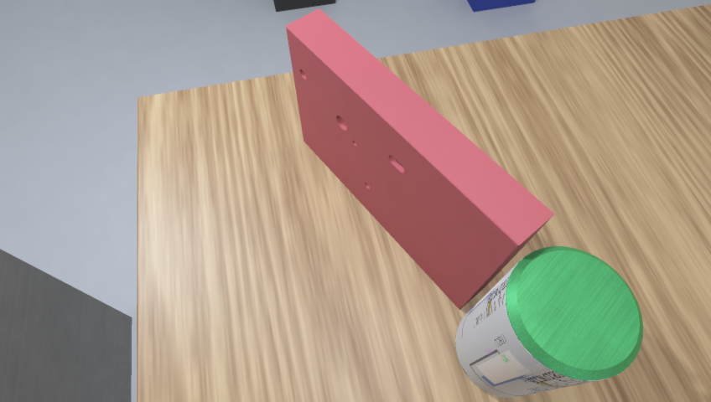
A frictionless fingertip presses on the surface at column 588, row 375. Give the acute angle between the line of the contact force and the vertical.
About 47°
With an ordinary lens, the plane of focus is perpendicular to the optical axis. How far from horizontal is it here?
About 28°
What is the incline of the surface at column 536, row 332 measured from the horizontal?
About 0°
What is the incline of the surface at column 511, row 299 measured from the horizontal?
About 45°
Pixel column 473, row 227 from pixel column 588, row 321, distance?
About 0.07 meters
